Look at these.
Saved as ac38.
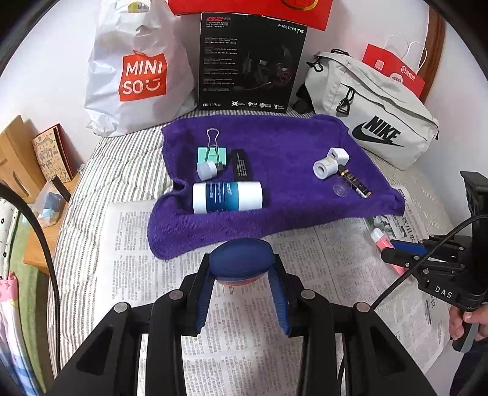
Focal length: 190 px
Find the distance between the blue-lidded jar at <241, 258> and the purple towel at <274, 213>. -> Approx. 102 millimetres
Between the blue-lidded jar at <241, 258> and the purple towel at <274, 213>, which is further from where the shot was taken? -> The purple towel
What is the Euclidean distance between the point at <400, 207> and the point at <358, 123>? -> Approx. 202 millimetres
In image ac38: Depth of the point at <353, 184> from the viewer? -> Approx. 267 millimetres
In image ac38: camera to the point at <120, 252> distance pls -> Approx. 180 millimetres
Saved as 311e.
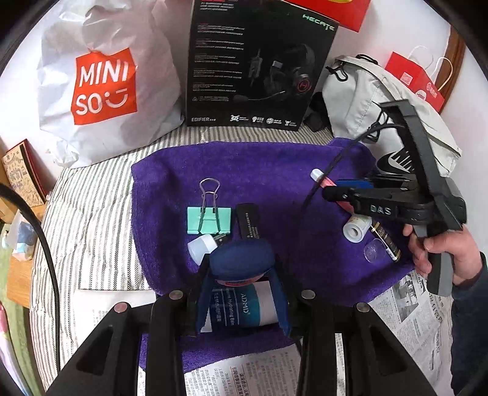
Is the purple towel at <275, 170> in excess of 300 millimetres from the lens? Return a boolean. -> False
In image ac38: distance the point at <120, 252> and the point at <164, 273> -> Approx. 62 millimetres
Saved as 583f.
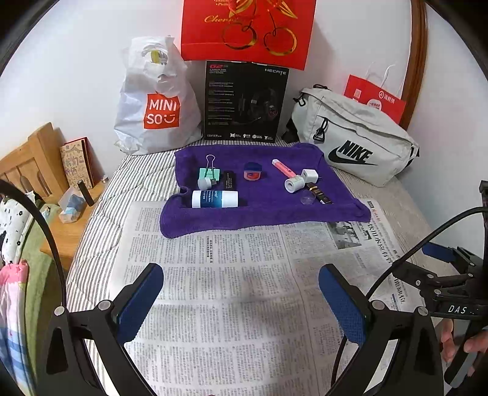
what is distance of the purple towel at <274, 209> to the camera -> Approx. 291 millimetres
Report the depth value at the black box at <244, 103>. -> Approx. 435 millimetres
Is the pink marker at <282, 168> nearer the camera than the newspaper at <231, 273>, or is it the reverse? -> The newspaper
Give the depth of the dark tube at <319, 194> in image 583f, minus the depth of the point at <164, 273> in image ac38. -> 189 millimetres
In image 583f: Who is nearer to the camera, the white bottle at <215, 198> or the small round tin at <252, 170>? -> The white bottle
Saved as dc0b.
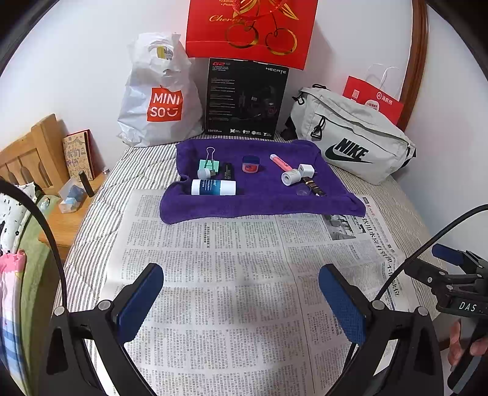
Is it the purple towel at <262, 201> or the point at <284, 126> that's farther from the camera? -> The point at <284, 126>
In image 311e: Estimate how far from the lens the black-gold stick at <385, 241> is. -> Approx. 199 millimetres
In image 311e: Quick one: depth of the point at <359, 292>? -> Approx. 165 millimetres
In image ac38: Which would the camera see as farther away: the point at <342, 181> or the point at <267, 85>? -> The point at <267, 85>
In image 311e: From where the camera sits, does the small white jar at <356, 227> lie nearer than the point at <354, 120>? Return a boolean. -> True
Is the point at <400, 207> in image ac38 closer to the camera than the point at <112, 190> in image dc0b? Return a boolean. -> True
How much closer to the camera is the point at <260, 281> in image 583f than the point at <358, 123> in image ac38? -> 76 millimetres
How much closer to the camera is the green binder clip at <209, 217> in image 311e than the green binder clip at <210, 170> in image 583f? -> 197 millimetres
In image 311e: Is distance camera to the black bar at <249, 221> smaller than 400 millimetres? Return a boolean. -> True
